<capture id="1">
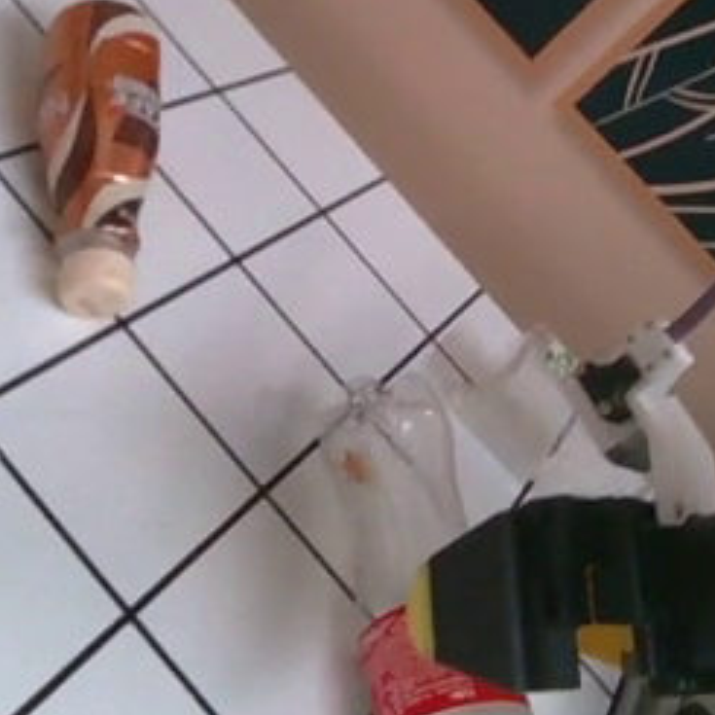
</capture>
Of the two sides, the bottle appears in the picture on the left.
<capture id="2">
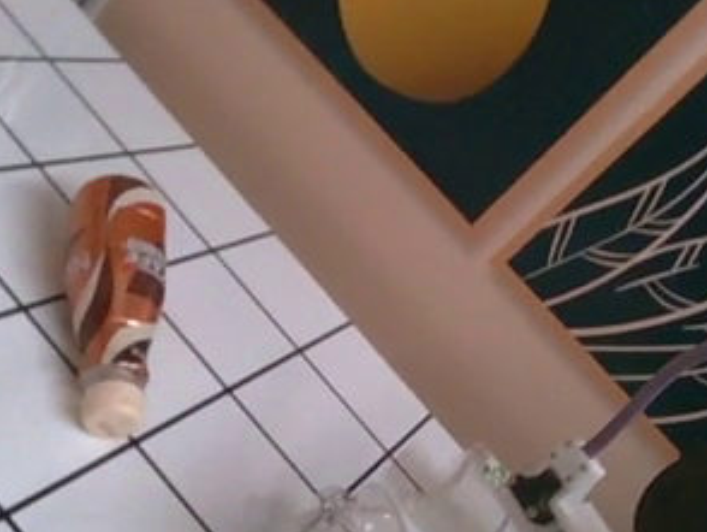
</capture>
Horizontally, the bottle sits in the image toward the left.
